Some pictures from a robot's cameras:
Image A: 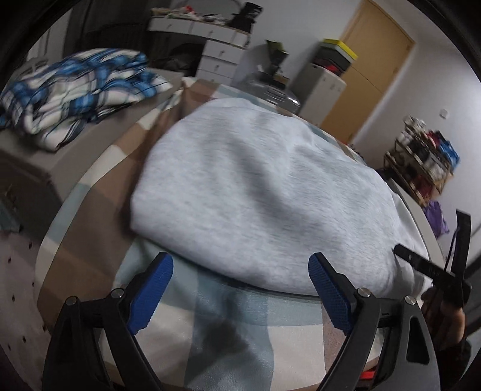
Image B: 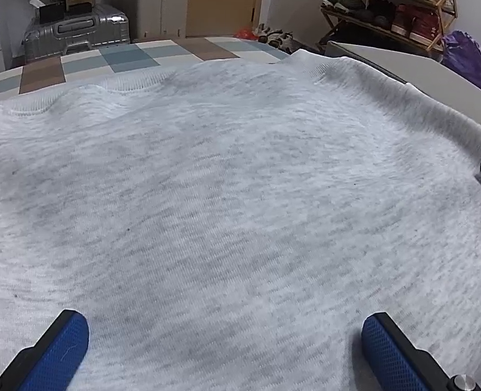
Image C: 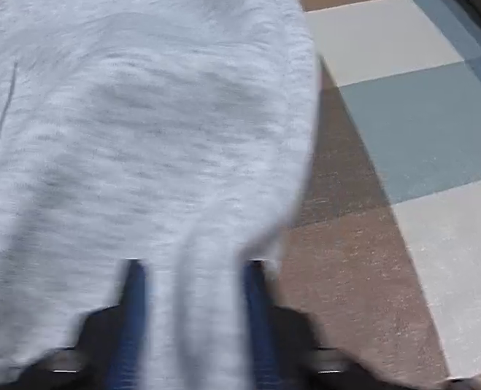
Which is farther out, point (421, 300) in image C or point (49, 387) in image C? Point (421, 300) in image C
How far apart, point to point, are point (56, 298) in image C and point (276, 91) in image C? 0.10 m
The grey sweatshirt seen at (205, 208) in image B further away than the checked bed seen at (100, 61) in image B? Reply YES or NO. NO
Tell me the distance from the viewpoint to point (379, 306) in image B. 0.11 m
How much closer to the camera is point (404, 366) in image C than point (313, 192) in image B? 0.03 m
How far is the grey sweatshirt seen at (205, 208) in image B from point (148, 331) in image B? 0.05 m
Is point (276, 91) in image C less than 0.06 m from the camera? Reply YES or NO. NO
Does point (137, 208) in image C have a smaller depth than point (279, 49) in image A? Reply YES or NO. YES
